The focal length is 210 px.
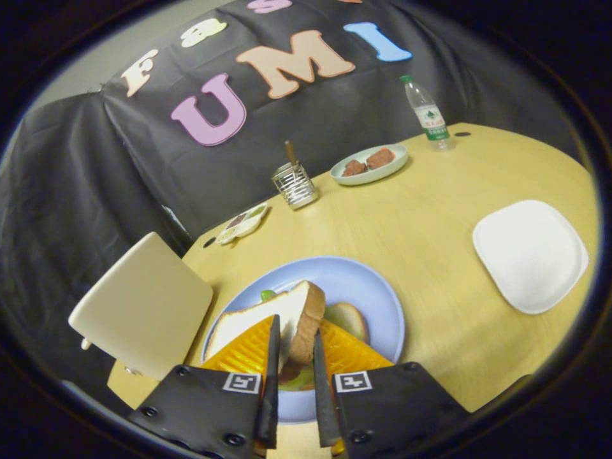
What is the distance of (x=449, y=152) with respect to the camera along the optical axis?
40.4cm

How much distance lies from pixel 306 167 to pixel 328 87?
0.397 m

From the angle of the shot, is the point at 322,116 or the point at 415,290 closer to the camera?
the point at 415,290

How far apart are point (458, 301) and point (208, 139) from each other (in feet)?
3.148

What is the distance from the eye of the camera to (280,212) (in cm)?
54.6

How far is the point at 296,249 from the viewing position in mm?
349

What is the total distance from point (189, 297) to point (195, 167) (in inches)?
29.58

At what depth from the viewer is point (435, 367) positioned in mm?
99

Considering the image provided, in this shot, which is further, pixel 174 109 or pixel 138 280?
pixel 174 109

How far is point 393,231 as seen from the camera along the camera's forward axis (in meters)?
0.270

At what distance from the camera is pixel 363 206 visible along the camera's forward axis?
373mm

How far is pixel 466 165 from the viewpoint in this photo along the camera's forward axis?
1.038 ft

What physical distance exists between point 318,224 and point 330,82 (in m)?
0.669

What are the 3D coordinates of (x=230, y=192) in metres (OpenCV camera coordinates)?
(-0.326, -0.189, 0.855)

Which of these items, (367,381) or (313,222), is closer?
(367,381)

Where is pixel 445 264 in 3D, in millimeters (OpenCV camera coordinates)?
(147, 40, 180)

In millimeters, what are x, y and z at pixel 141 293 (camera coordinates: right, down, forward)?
(-205, 90, 190)

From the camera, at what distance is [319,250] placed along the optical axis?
31.7 centimetres

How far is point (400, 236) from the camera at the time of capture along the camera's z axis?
254 millimetres

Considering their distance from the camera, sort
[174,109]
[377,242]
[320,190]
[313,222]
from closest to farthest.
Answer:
[377,242] < [313,222] < [320,190] < [174,109]

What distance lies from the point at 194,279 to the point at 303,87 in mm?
804

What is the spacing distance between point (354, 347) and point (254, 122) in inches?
33.80

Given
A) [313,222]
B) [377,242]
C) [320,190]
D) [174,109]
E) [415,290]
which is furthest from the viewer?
[174,109]
